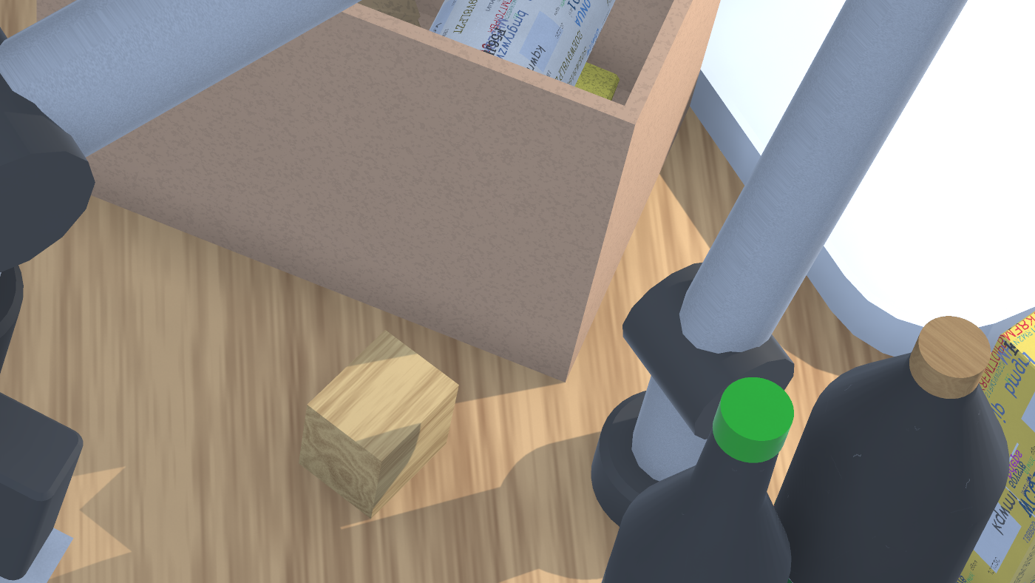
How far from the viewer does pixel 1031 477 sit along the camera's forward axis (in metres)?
1.445

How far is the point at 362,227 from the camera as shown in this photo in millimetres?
1541

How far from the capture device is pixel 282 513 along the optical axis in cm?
151.5

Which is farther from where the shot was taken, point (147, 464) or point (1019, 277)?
point (1019, 277)

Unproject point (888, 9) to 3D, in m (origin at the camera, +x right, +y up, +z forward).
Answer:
(0.153, 0.116, 1.261)

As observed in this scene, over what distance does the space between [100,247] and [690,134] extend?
332mm

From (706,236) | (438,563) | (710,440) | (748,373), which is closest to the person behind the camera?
(710,440)

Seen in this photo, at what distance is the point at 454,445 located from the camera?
1551 mm

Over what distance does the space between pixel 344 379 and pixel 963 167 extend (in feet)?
1.310

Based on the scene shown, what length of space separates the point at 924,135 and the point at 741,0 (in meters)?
0.132

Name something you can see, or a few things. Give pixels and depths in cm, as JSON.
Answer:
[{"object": "bottle", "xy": [897, 466], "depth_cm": 126.8}]

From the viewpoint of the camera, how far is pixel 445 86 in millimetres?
1430

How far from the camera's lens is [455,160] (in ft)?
4.827

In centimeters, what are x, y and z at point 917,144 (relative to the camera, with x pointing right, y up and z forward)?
(22.1, 8.1, 169.7)

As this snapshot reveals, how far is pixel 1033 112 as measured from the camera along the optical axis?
1721mm

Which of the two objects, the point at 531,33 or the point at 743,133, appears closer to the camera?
the point at 531,33

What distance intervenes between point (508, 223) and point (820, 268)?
0.691ft

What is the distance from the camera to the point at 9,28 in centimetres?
166.2
